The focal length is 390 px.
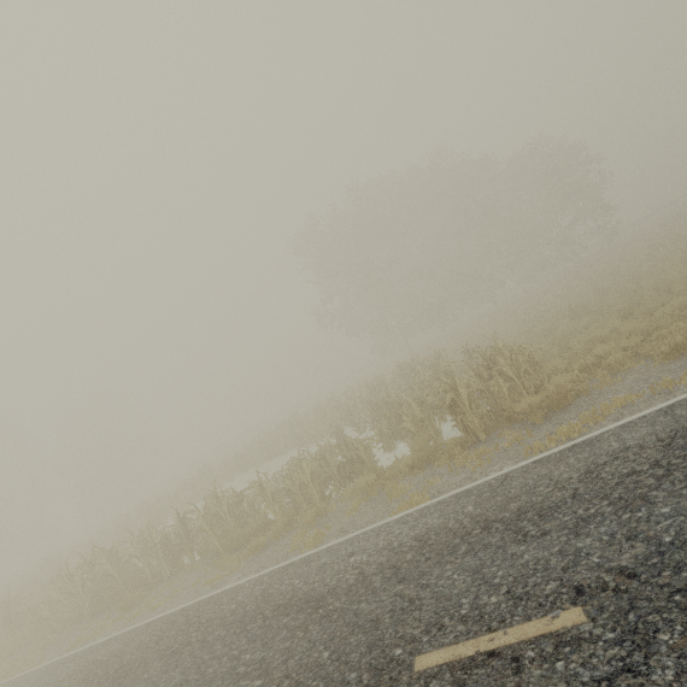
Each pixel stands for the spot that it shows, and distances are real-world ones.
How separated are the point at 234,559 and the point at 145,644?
2.77 metres

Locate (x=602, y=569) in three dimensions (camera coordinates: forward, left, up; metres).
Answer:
(3.73, -2.62, -2.29)

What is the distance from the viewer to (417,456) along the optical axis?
9877mm

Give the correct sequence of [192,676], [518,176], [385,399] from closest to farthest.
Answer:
1. [192,676]
2. [385,399]
3. [518,176]

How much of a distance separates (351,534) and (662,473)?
5.55 metres

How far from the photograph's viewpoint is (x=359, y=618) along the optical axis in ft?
16.5

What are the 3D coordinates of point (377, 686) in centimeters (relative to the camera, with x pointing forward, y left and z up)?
(385, -36, -356)

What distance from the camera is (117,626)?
1068 centimetres

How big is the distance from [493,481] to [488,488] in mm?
243

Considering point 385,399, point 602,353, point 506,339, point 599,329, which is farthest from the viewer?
point 506,339

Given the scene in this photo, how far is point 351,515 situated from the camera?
30.4 ft

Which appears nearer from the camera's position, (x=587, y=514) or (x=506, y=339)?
(x=587, y=514)

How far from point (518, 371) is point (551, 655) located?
729 centimetres

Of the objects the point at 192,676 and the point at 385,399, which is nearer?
the point at 192,676

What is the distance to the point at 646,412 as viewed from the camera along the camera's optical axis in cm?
623

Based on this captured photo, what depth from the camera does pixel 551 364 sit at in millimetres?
10640

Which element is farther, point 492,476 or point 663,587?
point 492,476

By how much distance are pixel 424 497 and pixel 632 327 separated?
743cm

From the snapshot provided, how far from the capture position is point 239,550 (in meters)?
11.3

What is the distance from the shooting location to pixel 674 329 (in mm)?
8799
